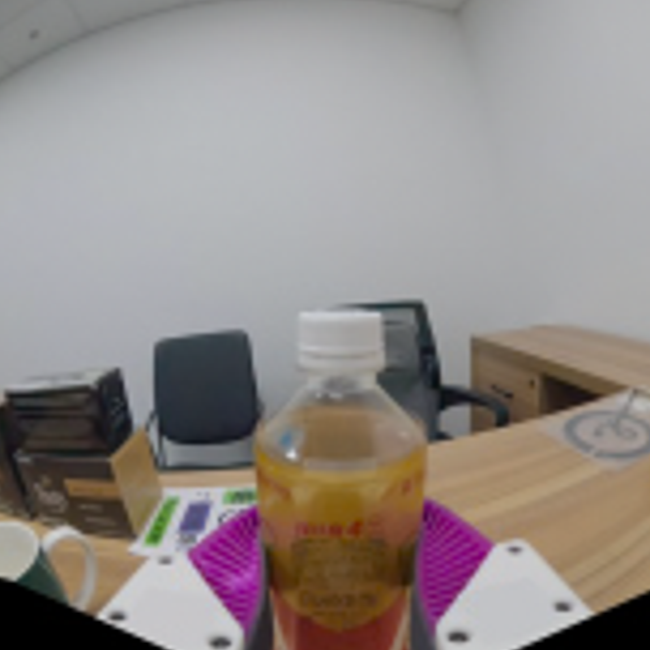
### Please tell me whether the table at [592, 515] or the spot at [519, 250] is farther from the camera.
That would be the spot at [519, 250].

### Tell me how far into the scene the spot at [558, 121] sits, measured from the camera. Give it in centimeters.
Depth: 114.9 centimeters.

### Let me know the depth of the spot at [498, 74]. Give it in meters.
Maybe 1.428 meters.

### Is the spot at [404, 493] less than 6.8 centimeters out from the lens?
no

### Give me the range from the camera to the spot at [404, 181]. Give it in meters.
Estimated at 1.573 meters.

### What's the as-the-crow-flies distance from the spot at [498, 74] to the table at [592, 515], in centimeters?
198.7 centimeters

